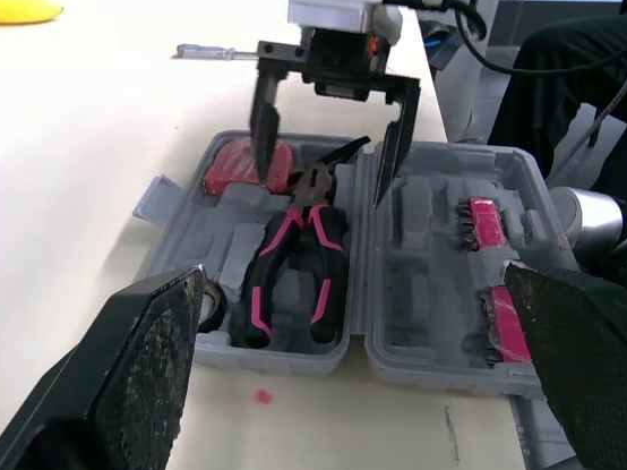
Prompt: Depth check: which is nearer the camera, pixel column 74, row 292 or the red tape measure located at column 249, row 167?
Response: pixel column 74, row 292

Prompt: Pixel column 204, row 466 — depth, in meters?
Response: approximately 0.188 metres

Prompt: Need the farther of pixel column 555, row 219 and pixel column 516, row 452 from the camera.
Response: pixel column 555, row 219

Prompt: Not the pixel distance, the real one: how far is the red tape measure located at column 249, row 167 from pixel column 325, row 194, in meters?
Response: approximately 0.060 metres

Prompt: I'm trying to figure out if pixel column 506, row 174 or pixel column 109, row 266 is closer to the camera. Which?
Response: pixel column 109, row 266

